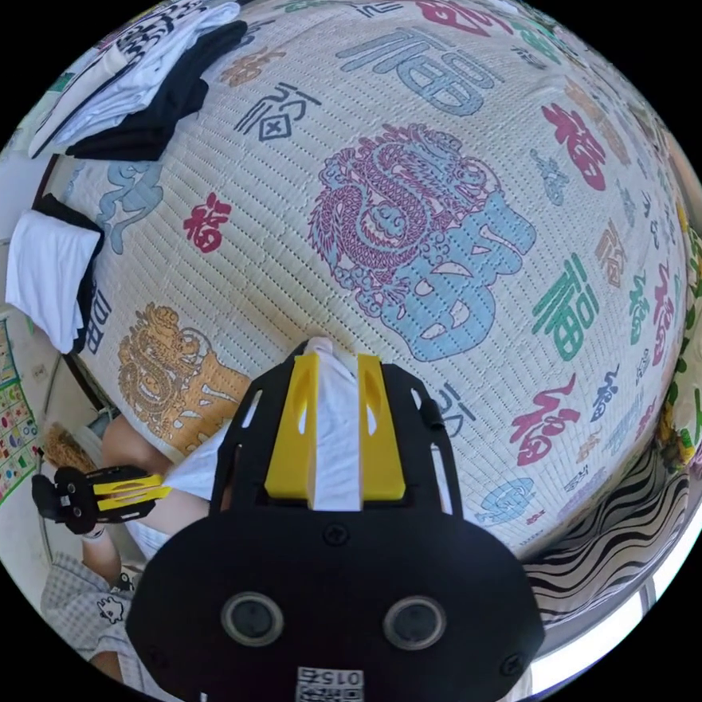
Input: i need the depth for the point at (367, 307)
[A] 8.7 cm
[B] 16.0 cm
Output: B
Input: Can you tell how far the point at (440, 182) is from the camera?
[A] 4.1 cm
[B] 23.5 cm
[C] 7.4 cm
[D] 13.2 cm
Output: D
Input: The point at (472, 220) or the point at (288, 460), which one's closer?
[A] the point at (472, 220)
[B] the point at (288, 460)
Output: B
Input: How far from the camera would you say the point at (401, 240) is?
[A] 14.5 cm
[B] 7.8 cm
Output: A
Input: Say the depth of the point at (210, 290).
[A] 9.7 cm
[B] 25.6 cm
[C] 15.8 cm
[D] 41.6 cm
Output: C
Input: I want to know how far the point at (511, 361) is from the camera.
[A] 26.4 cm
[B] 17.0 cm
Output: B
